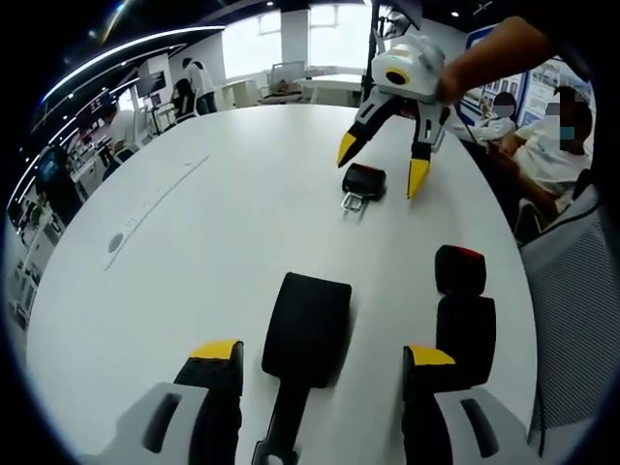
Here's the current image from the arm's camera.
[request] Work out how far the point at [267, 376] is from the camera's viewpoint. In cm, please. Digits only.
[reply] 12
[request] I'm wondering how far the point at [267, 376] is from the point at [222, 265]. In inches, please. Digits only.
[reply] 4
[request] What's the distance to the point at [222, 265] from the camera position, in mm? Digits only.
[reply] 181
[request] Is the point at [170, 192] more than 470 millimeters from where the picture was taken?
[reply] nope
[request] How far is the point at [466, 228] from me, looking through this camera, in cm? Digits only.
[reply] 21
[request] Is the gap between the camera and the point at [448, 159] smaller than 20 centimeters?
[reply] nope
